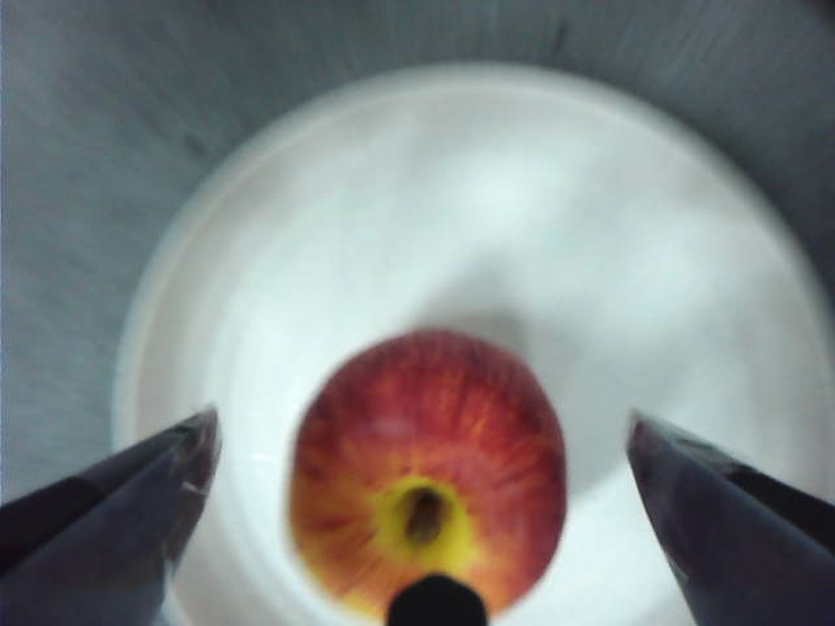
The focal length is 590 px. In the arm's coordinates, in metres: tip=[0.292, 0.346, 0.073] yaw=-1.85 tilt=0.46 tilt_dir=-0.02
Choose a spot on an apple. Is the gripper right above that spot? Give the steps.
Apple: at (428, 488)
Going straight down, the gripper lands at: (427, 424)
Gap right in the picture ≈ 0.001 m
Gap up in the picture ≈ -0.012 m
Picture right, in the arm's axes = (cos(yaw), sin(yaw)) = (cos(-1.85), sin(-1.85)) = (-0.276, -0.961)
Picture up, in the arm's axes = (-sin(yaw), cos(yaw)) = (0.961, -0.276)
Move = gap right × picture right + gap up × picture up = 0.001 × (-0.276, -0.961) + (-0.012) × (0.961, -0.276) = (-0.012, 0.002) m
Target = tip + move = (0.292, 0.346) + (-0.012, 0.002) = (0.280, 0.348) m
Distance to move = √((-0.012)² + 0.002²) = 0.012 m
Lined up (within 0.02 m)? 0.012 < 0.02, so yes
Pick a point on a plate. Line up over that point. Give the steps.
Plate: at (522, 234)
Going straight down, the gripper lands at: (427, 424)
Gap right in the picture ≈ 0.022 m
Gap up in the picture ≈ 0.052 m
Picture right, in the arm's axes = (cos(yaw), sin(yaw)) = (cos(-1.85), sin(-1.85)) = (-0.276, -0.961)
Picture up, in the arm's axes = (-sin(yaw), cos(yaw)) = (0.961, -0.276)
Move = gap right × picture right + gap up × picture up = 0.022 × (-0.276, -0.961) + 0.052 × (0.961, -0.276) = (0.044, -0.035) m
Target = tip + move = (0.292, 0.346) + (0.044, -0.035) = (0.336, 0.311) m
Distance to move = √(0.044² + (-0.035)²) = 0.056 m
Lined up to begin with (within 0.02 m)? 0.056 ≥ 0.02, so no
